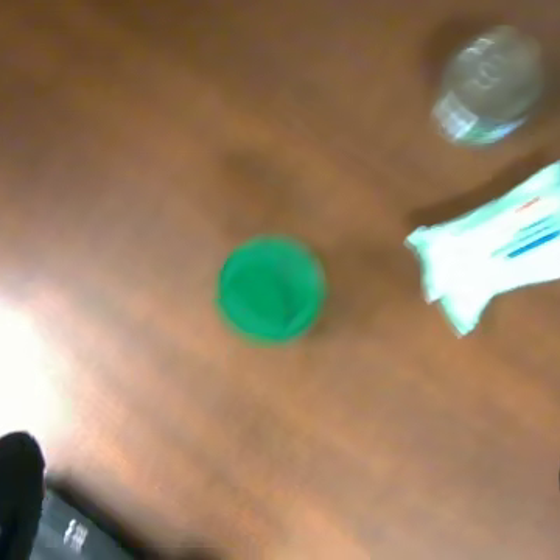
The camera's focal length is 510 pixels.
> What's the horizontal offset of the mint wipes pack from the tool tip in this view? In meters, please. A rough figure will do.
Centering the tool tip on the mint wipes pack calls for a sideways translation of 0.15 meters to the right.
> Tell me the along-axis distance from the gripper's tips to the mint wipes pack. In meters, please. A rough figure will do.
Along the gripper's pointing direction, the mint wipes pack lies ahead of the fingertips by 0.27 meters.
